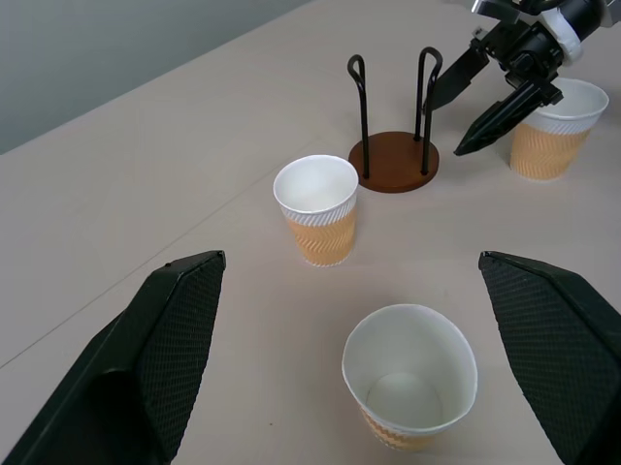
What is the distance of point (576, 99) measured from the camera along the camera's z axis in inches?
14.29

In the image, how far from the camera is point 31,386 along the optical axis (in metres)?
0.329

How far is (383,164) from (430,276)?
0.513ft

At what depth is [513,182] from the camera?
0.401m

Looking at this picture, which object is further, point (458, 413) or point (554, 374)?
point (458, 413)

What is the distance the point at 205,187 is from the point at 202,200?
0.078 ft

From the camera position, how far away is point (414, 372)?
0.271 m

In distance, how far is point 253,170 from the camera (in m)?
0.482

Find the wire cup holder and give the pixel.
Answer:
[392, 159]

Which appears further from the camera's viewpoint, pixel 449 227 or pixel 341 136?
pixel 341 136

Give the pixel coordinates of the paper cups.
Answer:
(318, 211)

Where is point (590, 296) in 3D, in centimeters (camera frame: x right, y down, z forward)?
(5.1, 1.1, 6.9)

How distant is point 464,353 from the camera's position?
20.9 centimetres

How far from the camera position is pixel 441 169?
0.432 m

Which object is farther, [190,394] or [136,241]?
[136,241]

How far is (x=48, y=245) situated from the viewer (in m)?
0.449

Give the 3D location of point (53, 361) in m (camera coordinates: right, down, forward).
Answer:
(-0.232, 0.115, 0.341)

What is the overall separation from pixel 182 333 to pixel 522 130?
39.7 cm

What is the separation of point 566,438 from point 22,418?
0.391m
